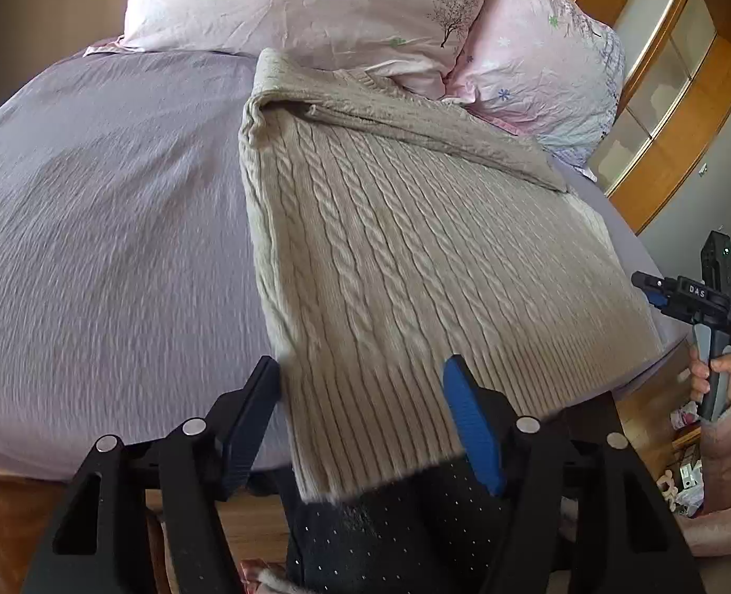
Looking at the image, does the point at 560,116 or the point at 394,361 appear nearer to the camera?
the point at 394,361

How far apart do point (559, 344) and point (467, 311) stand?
0.268 feet

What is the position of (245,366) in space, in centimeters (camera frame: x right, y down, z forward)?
(-4.8, 2.9, 12.3)

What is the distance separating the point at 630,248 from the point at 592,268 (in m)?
0.299

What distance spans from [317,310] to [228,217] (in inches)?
3.06

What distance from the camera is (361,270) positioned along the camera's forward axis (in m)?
0.168

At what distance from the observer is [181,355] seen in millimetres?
114

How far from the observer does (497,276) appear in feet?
0.695

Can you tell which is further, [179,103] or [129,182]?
[179,103]

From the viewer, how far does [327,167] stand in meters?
0.213

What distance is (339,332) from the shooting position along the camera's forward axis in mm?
141

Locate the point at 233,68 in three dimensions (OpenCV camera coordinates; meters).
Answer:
(-0.152, -0.259, 0.280)

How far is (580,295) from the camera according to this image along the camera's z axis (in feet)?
0.808

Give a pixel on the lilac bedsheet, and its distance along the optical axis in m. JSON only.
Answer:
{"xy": [90, 233], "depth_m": 0.121}

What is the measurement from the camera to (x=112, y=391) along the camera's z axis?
0.092m

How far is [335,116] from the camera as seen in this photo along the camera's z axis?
10.31 inches

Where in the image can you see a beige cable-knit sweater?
(406, 254)

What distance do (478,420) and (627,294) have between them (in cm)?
35.8
